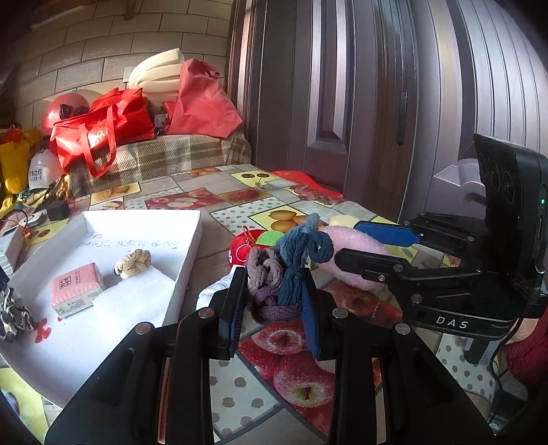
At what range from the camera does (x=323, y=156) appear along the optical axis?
32.09 inches

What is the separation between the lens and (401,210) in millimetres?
492

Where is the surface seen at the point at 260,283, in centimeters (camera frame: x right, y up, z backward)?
(-0.5, -3.0, -10.3)

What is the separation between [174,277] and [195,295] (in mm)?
39

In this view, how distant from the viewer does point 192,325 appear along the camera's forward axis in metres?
0.07

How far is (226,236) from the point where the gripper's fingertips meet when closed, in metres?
0.21

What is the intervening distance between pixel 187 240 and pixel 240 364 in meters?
0.21

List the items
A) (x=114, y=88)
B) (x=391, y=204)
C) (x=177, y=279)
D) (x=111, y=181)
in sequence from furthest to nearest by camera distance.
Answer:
(x=114, y=88) > (x=111, y=181) > (x=391, y=204) > (x=177, y=279)

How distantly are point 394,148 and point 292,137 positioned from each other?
556 millimetres

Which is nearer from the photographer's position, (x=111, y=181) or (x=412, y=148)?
(x=412, y=148)

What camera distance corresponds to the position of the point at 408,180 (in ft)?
1.50

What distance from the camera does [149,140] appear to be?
0.64 meters

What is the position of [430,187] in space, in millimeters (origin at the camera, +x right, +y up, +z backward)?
(479, 111, -496)

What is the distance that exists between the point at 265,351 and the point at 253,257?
0.10 metres

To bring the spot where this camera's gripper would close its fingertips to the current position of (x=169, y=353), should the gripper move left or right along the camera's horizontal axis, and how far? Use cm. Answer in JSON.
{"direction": "left", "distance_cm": 3.9}

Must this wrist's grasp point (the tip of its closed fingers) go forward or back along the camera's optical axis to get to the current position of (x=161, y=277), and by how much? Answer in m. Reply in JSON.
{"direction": "forward", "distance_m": 0.066}

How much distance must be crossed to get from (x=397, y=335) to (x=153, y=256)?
0.949ft

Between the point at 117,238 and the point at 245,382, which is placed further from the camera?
the point at 117,238

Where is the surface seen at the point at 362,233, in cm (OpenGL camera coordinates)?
(7.3, -0.7, -15.7)

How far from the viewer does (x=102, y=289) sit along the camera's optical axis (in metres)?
0.16

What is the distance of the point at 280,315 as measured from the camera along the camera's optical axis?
3.92 inches

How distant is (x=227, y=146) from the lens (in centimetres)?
75.3

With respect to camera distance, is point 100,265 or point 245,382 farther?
point 100,265

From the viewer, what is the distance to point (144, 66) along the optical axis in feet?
1.72

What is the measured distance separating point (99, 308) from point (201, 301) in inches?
4.56

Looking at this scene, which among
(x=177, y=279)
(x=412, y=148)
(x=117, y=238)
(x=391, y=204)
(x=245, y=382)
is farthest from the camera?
(x=391, y=204)

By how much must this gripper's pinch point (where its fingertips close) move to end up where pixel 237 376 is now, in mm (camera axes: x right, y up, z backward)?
(-26, -85, -3)
